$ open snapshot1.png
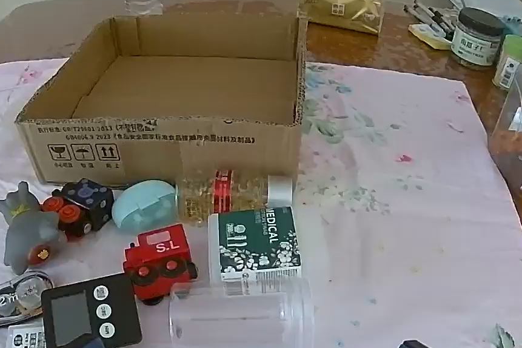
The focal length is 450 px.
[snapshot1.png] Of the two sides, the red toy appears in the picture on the left.
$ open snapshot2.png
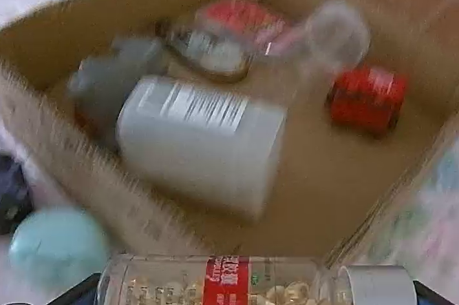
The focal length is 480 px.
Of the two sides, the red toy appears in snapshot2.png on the right.
